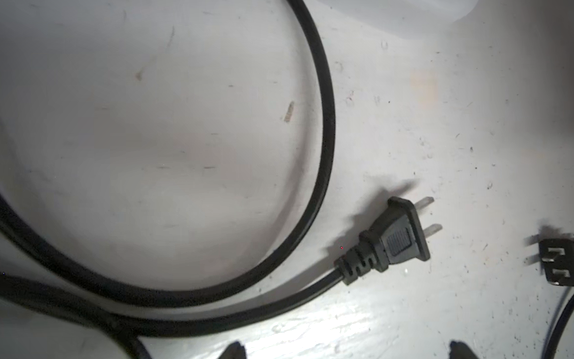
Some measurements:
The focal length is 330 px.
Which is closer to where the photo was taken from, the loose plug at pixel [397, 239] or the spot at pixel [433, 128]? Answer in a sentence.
That would be the loose plug at pixel [397, 239].

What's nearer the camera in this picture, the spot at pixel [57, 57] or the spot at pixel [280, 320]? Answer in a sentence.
It looks like the spot at pixel [57, 57] is nearer.

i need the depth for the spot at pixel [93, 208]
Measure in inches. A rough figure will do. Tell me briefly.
5 in from the camera.

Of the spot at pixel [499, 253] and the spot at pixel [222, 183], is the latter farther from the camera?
No

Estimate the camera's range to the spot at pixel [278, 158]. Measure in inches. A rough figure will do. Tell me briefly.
Roughly 5 in from the viewpoint.

